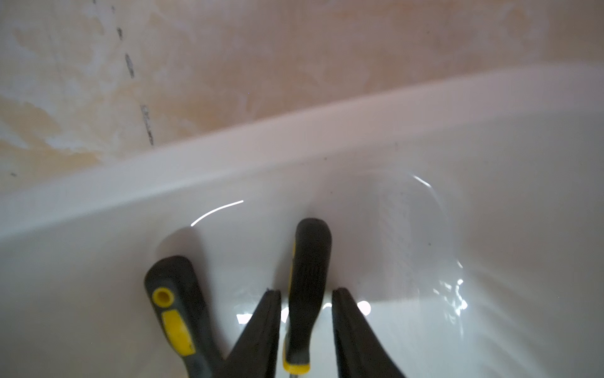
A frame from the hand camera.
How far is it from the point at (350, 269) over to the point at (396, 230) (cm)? approximately 2.7 centimeters
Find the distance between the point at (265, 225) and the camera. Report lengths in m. approximately 0.096 meters
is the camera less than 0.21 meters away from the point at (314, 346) yes
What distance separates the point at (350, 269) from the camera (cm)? approximately 9.9 centimeters
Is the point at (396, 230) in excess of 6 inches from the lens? no
